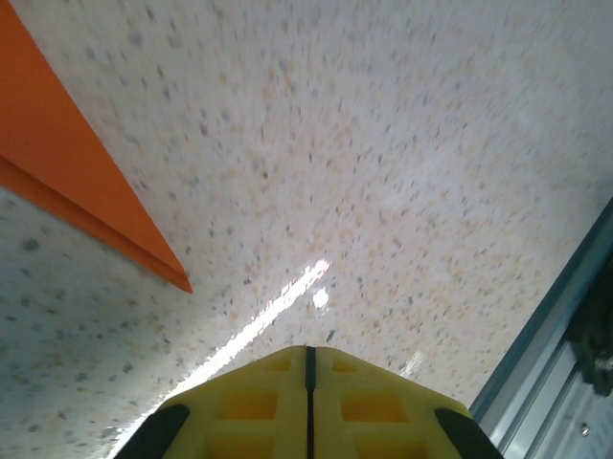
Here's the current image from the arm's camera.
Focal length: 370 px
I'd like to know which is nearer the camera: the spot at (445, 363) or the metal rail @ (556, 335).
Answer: spot at (445, 363)
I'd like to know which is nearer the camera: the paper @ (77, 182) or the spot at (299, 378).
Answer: spot at (299, 378)
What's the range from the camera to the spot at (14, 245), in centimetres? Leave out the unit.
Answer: 10.3
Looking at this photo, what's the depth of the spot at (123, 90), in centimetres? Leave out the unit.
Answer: 11.7
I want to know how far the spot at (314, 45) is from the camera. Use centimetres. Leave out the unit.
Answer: 15.4
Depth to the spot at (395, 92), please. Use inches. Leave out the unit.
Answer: 7.0
